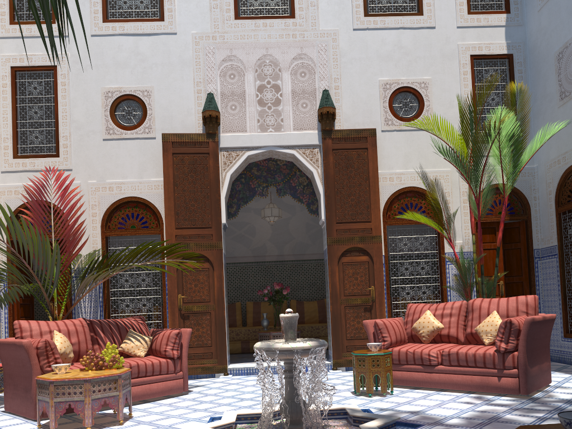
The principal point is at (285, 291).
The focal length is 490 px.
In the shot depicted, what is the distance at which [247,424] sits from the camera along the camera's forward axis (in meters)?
3.00

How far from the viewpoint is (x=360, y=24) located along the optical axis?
5.24 meters

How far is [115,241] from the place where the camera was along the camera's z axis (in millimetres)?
7356

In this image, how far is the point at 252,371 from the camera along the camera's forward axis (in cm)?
506

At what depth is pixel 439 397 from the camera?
348 centimetres

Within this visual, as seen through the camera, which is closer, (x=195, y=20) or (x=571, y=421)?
(x=571, y=421)

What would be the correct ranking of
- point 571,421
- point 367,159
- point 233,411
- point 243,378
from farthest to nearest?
1. point 367,159
2. point 243,378
3. point 233,411
4. point 571,421

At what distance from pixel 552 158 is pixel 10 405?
17.5ft

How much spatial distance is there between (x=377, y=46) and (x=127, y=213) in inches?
126

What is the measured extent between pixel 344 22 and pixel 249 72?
1.16 meters

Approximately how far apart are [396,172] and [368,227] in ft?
2.22

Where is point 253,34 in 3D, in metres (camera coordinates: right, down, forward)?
(-0.34, -2.73, 5.20)

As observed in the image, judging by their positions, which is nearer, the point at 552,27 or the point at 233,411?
the point at 233,411

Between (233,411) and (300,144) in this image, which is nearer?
(233,411)

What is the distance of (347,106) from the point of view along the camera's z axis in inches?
205

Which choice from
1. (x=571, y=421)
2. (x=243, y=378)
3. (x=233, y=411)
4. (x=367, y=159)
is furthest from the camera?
(x=367, y=159)

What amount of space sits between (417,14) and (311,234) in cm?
322

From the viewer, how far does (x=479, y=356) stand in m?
3.49

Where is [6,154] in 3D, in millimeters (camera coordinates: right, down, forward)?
(-2882, -1419, 5054)

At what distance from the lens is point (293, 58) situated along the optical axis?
5.20m

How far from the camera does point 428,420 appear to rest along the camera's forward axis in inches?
110

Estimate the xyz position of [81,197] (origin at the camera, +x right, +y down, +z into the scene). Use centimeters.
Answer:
(-184, -85, 440)

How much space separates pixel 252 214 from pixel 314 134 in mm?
2469
